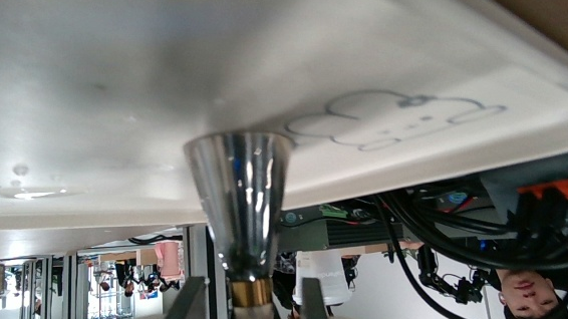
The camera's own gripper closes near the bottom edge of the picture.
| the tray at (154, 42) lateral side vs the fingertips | left |
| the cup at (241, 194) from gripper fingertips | 6 cm |
